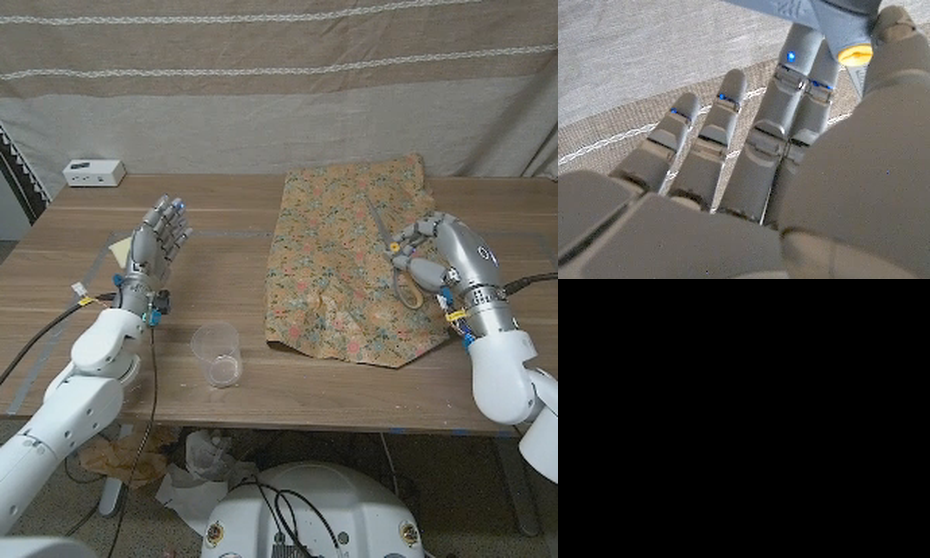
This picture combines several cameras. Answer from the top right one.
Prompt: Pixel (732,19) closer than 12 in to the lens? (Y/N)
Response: N

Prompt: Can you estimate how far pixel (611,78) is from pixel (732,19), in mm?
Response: 251 mm

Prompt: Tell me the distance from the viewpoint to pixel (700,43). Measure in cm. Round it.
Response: 61 cm

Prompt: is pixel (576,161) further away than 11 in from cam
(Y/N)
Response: Y

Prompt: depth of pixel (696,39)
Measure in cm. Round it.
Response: 60 cm

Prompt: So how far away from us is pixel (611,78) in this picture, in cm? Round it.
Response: 59 cm

